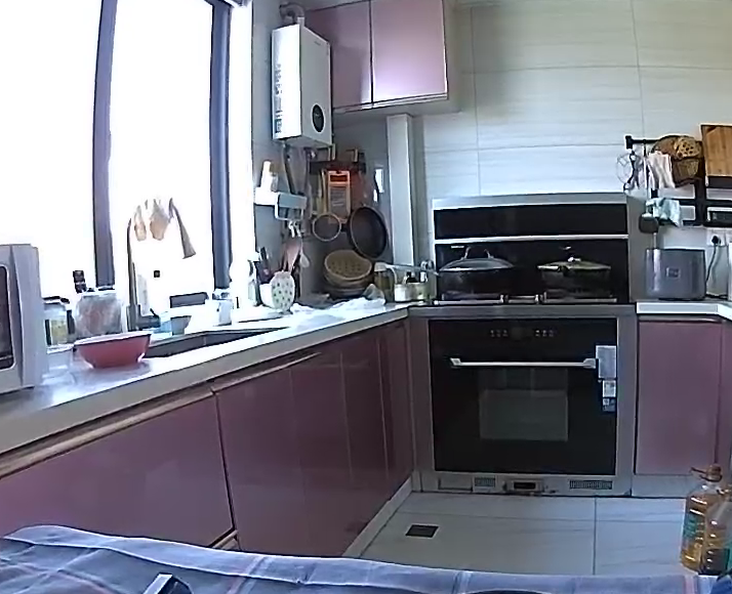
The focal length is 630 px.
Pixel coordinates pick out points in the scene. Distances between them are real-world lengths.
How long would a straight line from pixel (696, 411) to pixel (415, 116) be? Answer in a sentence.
The distance is about 1.94 meters.
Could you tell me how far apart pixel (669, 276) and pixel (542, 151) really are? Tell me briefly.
Best guess: 0.92 meters.
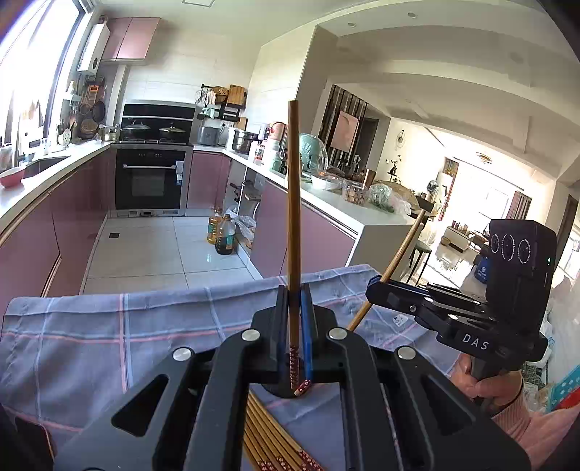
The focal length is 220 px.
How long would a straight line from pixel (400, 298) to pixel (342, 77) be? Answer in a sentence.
The distance is about 3.65 meters.
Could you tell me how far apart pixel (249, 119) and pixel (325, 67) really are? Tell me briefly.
Best guess: 1.17 meters.
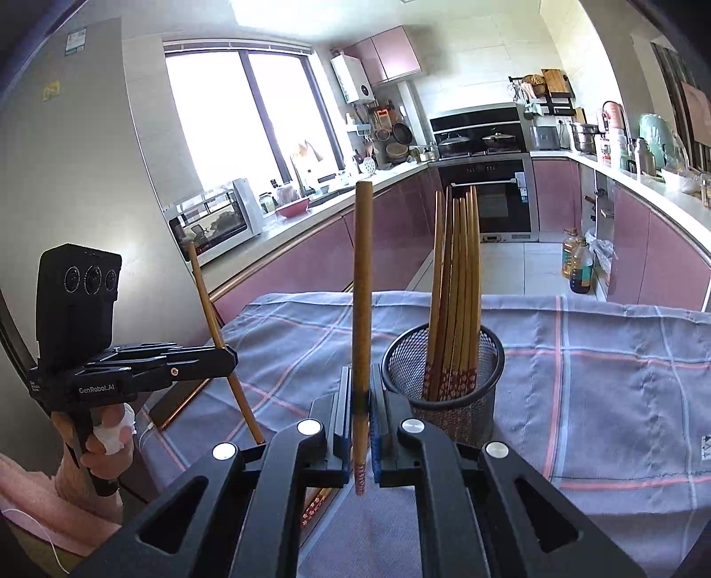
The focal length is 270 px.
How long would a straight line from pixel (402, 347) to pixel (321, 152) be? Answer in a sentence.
The distance is about 2.26 meters.
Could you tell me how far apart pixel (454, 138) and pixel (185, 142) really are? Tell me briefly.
Best guess: 2.13 meters.
